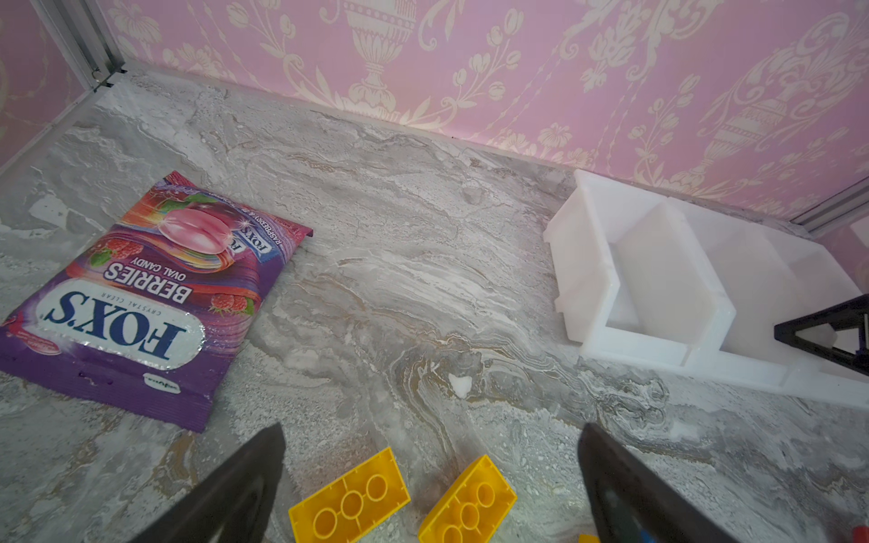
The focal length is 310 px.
how should the end effector move to reach the yellow lego @ 357,502, relative to itself
I need it in meters. -> Approximately 0.04 meters to the left, 0.12 meters down and 0.04 meters forward.
Tell me how much farther the gripper must advance to line up with the candy bag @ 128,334. I need it in meters. -> The candy bag: 0.10 meters.
so is the candy bag left of the tool tip or what -> yes
